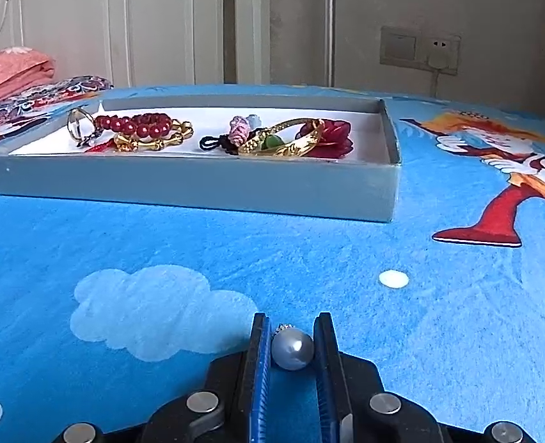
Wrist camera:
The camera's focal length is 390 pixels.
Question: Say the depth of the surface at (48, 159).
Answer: 9.0 in

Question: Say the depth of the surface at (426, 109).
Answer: 18.0 in

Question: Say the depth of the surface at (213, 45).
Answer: 36.3 in

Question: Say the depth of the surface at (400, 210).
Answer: 8.6 in

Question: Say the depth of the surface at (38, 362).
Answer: 4.8 in

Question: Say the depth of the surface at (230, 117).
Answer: 14.2 in

